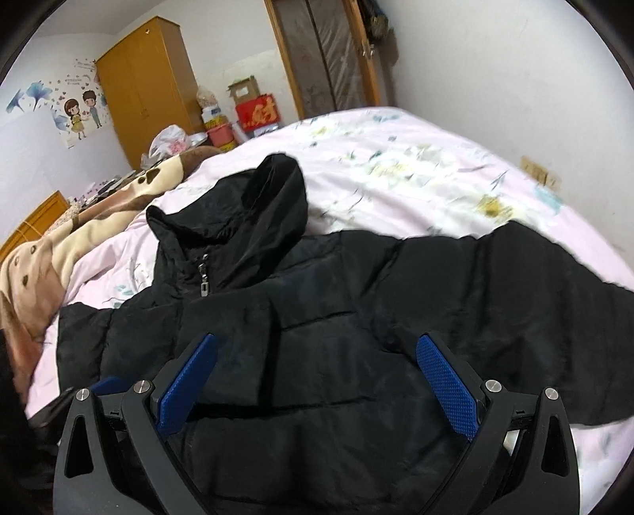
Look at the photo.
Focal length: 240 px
(1) Has point (386, 225) got more than 620 mm of space between it and the camera? Answer yes or no.
Solution: No.
(2) How far does point (295, 335) lie from the point of view of this shot? Reply in plain English.
Solution: About 212 mm from the camera.
(3) Point (304, 422) vs point (333, 473): is the first one nearer the camera? Answer yes or no.
Solution: No.
(4) How far back from the lens is point (230, 435)? Reply in plain English.
Solution: Around 156 mm.
(5) Estimate how far from the lens point (214, 385) is. Reply in plain English.
Solution: 177 mm from the camera.
(6) How far does point (392, 101) lie from the point of view of this shot? Reply in plain English.
Solution: I'd say 2028 mm.
